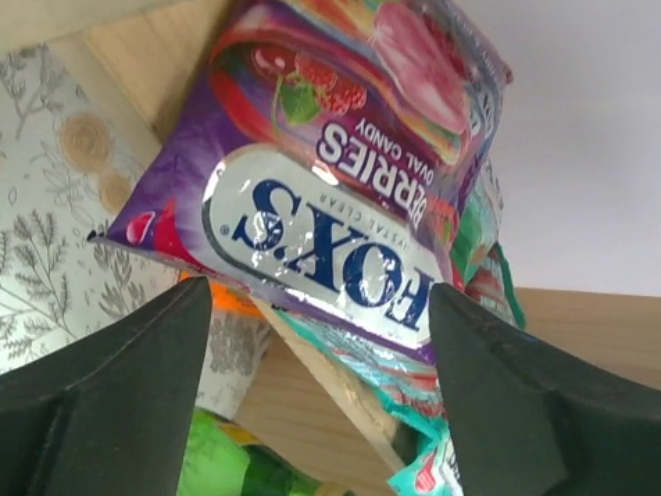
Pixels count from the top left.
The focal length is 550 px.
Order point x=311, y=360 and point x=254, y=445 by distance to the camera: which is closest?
Point x=311, y=360.
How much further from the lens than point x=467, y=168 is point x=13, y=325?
Approx. 0.112 metres.
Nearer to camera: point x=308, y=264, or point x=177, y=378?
Point x=177, y=378.
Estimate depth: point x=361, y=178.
Approx. 0.164 metres.
